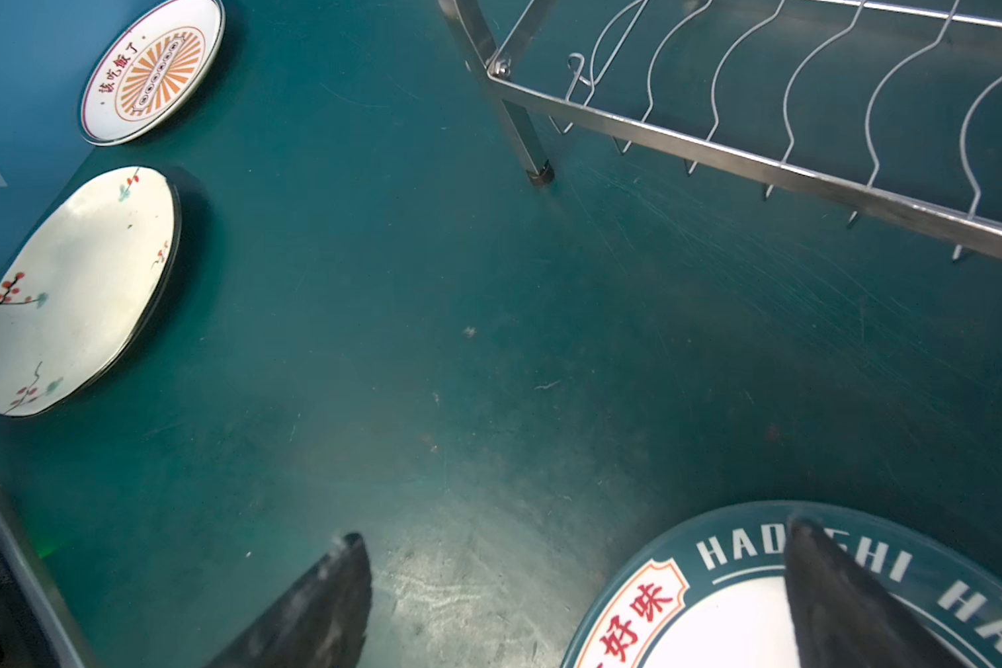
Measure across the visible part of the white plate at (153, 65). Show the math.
Actual size: about 18.0 cm
Opposite edges: (84, 133), (220, 3)
Size in the image = sqrt((220 - 84)^2 + (133 - 3)^2) = 188 px
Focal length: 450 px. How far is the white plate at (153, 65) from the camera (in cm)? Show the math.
Distance from the camera = focal length * actual size / size in the image = 450 * 18.0 / 188 = 43.1 cm
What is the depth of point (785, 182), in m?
0.162
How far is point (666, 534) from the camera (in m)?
0.185
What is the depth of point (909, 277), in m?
0.210
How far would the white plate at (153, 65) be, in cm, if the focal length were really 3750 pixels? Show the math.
Distance from the camera = focal length * actual size / size in the image = 3750 * 18.0 / 188 = 359.0 cm
